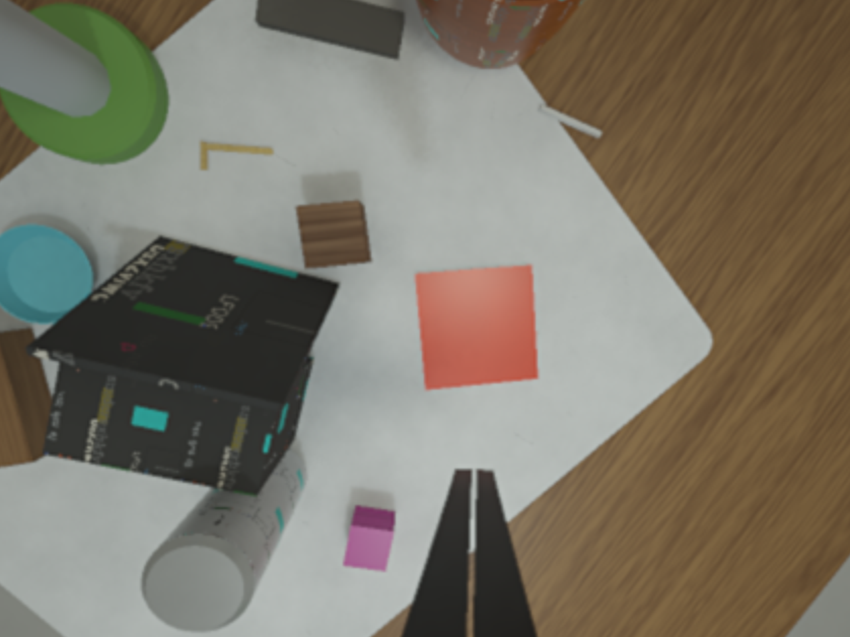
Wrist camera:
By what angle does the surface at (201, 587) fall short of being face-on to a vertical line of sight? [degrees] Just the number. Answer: 0
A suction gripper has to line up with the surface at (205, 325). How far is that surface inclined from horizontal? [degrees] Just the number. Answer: 61
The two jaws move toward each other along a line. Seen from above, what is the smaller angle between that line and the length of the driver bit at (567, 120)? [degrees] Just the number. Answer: 19
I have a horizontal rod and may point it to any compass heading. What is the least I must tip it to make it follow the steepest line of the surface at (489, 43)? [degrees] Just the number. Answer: 86
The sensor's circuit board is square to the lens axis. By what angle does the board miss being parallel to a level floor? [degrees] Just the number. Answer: 6
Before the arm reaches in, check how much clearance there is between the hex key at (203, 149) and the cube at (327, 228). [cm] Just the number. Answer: 4.2
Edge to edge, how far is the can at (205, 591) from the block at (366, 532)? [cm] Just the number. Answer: 3.9
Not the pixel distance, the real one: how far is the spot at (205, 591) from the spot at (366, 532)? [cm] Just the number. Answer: 12.6
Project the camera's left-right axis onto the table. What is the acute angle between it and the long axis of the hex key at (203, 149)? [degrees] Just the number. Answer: 2
